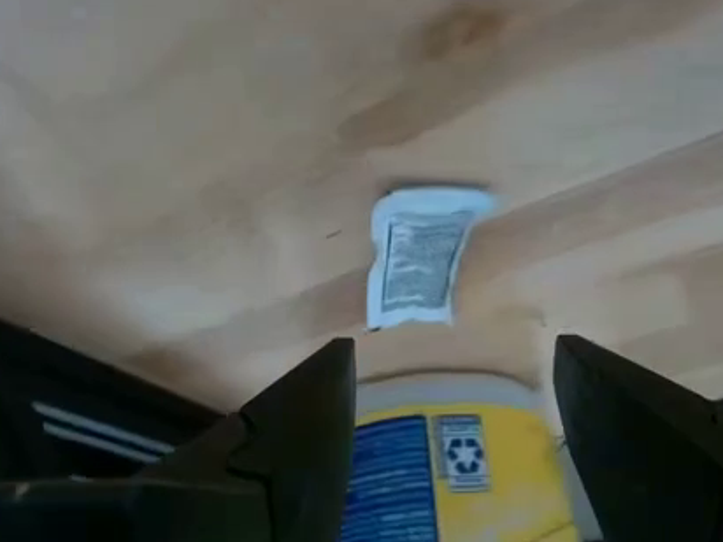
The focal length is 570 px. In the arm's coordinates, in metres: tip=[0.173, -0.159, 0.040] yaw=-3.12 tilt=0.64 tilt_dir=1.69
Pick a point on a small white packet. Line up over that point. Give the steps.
Small white packet: at (423, 216)
Spot straight below the gripper: (428, 180)
Offset right in the picture ≈ -0.001 m
Offset up in the picture ≈ -0.013 m
Picture right, in the arm's axes = (cos(yaw), sin(yaw)) = (cos(-3.12), sin(-3.12)) = (-1.000, -0.022)
Picture up, in the arm's axes = (-sin(yaw), cos(yaw)) = (0.022, -1.000)
Move = offset right * picture right + offset up * picture up = -0.001 * (-1.000, -0.022) + (-0.013) * (0.022, -1.000) = (0.001, 0.013) m
Target = tip + move = (0.173, -0.159) + (0.001, 0.013) = (0.174, -0.146) m
Length of the move = sqrt(0.001^2 + 0.013^2) = 0.013 m
Already lined up (within 0.02 m)? 0.013 < 0.02, so yes
